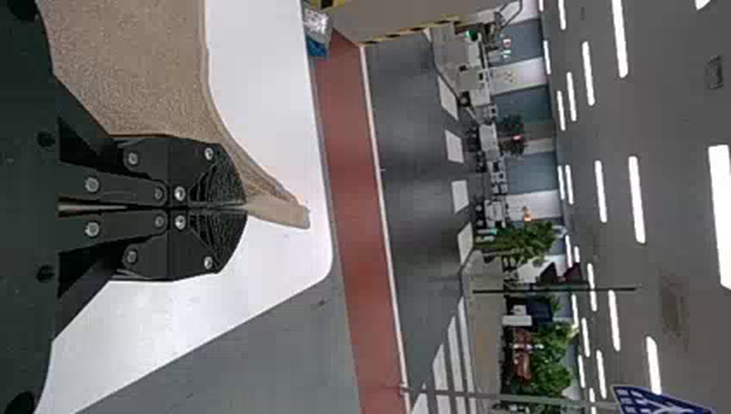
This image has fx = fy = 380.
the point at <373, 161> observed depth: 3.24m
greater camera distance (the point at <635, 171>, the point at <276, 337>): the point at <635, 171>
farther from camera (the point at <423, 363> vs the point at <645, 294>): the point at <645, 294>
measured distance the point at <373, 161> to the point at <635, 171>: 4.31m
the point at <685, 123> depth from viewpoint: 3.73m
the point at <381, 202> distance from viewpoint: 3.35m
